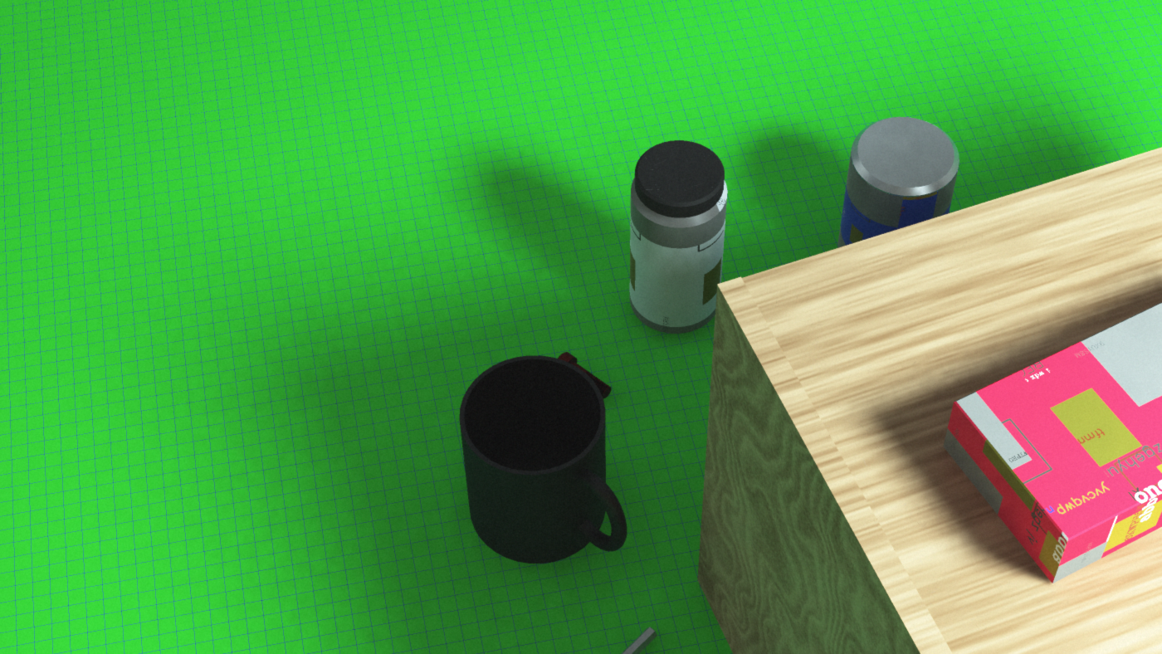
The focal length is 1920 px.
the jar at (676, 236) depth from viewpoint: 1.27 metres.
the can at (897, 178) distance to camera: 1.30 metres.
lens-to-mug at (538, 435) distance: 1.29 metres.
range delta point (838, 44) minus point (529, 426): 0.26 metres.
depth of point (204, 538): 1.27 metres.
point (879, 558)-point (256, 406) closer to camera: Point (879, 558).
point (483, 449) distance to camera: 1.27 metres.
